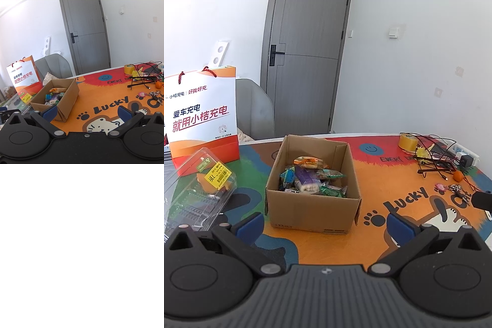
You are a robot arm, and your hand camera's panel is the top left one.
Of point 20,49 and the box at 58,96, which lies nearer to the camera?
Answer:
The box at 58,96.
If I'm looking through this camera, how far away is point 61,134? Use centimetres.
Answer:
5.5 centimetres.
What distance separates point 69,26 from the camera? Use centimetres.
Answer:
175.2 centimetres.
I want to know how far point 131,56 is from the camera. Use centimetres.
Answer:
117.4 centimetres.
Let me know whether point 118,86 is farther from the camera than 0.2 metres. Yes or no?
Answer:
Yes.
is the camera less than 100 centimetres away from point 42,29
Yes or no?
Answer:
No.
